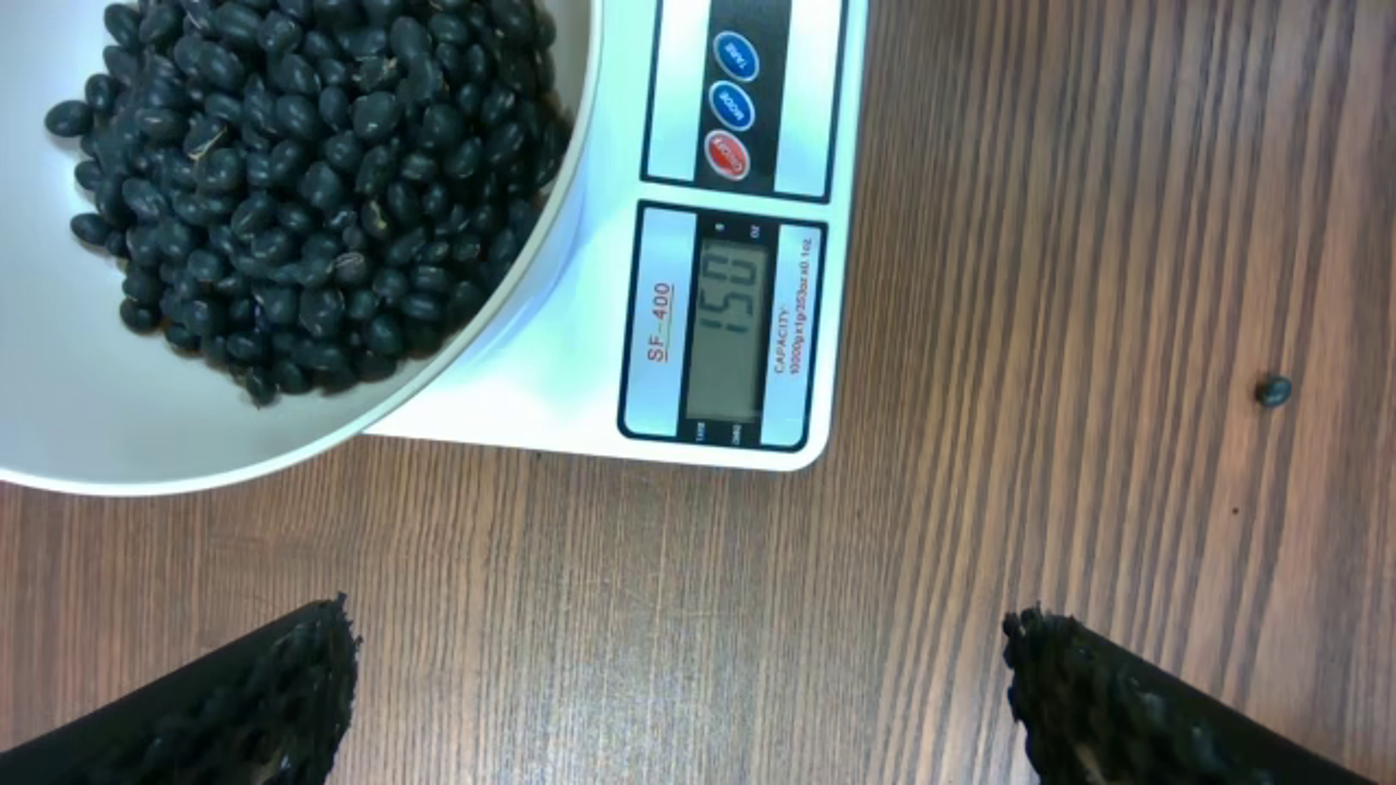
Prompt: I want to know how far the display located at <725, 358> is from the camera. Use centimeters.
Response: 20.4 centimeters

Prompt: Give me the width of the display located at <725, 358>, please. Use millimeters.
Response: 20 millimeters

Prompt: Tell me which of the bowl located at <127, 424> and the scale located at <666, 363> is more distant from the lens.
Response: the scale

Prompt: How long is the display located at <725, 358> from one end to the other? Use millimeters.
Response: 51 millimeters

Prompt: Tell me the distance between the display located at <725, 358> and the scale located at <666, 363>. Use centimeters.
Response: 1.7 centimeters

